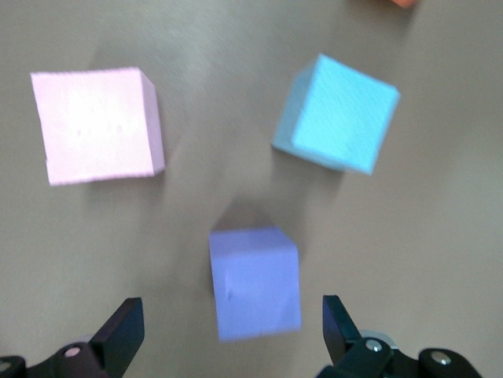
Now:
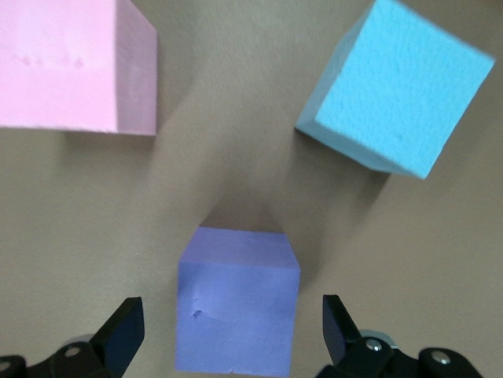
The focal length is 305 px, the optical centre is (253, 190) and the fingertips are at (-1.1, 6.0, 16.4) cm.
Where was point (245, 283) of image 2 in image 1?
[260, 266]
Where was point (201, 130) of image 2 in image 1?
[200, 158]
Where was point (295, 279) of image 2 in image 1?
[294, 257]
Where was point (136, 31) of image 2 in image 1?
[149, 94]
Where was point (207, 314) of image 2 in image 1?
[237, 294]
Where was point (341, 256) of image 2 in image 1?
[320, 235]
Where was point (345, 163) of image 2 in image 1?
[312, 167]
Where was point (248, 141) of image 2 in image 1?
[238, 161]
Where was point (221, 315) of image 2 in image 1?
[247, 292]
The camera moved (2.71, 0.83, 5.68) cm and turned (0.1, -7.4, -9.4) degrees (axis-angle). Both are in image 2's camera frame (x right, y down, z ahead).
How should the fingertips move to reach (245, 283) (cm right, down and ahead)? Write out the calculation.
In image 1: (260, 266)
Lens distortion: small
With the camera's turn undone = (260, 266) rotated by (-0.1, 7.4, 9.4) degrees = (287, 271)
Shift in x = 287 - 245 = 42 px
Pixels from centre = 287 - 253 = 34 px
Depth = (focal length * move right - pixels from centre * move ahead) / shift = (305 * 2.71 - 34 * 5.68) / 42 = (826.55 - 193.12) / 42 = 633.43 / 42 = 15.1 cm
Right of the camera = (x - centre x) * depth / focal length = (245 - 253) * 15.1 / 305 = -0.4 cm
Down from the camera = (y - centre y) * depth / focal length = (283 - 190) * 15.1 / 305 = 4.6 cm
Offset = (right, down, depth) - fingertips = (-0.4, 4.6, 15.1) - (-1.1, 6.0, 16.4) = (0.7, -1.4, -1.3) cm
Between the fingers? maybe
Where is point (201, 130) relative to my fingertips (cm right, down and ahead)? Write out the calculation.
In image 1: (200, 158)
Lens distortion: small
With the camera's turn undone = (200, 158) rotated by (-0.1, 7.4, 9.4) degrees = (246, 154)
Shift in x = 246 - 201 = 45 px
Pixels from centre = 246 - 253 = -7 px
Depth = (focal length * move right - pixels from centre * move ahead) / shift = (305 * 2.71 - (-7) * 5.68) / 45 = (826.55 - (-39.76)) / 45 = 866.31 / 45 = 19.3 cm
Right of the camera = (x - centre x) * depth / focal length = (201 - 253) * 19.3 / 305 = -3.3 cm
Down from the camera = (y - centre y) * depth / focal length = (130 - 190) * 19.3 / 305 = -3.8 cm
Offset = (right, down, depth) - fingertips = (-3.3, -3.8, 19.3) - (-1.1, 6.0, 16.4) = (-2.2, -9.8, 2.9) cm
Between the fingers? no
